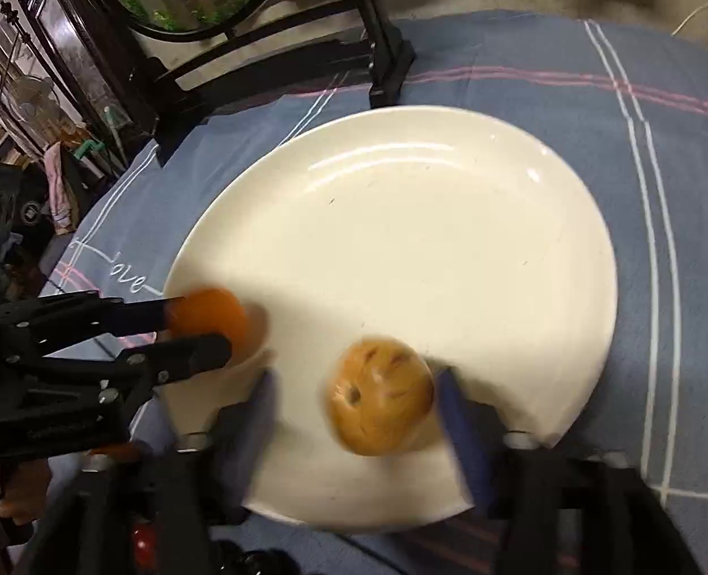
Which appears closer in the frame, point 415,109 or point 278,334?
point 278,334

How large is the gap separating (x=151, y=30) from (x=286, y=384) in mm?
464

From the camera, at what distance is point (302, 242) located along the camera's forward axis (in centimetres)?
22.8

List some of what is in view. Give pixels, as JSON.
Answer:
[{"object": "blue tablecloth", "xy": [703, 200]}]

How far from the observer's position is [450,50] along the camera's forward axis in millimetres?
308

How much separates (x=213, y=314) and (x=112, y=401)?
84 mm

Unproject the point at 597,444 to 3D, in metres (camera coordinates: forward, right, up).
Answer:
(0.108, 0.101, -0.066)

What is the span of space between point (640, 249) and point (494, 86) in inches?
7.42

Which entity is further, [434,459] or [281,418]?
[281,418]

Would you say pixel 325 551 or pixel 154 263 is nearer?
pixel 325 551

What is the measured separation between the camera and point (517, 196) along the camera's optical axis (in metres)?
0.174

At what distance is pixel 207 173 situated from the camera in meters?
0.340

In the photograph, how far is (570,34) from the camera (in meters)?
0.248

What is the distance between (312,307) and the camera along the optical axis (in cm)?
19.8

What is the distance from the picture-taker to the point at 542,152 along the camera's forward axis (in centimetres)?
16.2

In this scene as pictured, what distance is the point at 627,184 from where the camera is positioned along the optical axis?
0.153 m

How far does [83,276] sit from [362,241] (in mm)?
372

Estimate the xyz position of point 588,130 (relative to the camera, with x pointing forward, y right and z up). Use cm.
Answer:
(18.2, 16.2, 10.8)
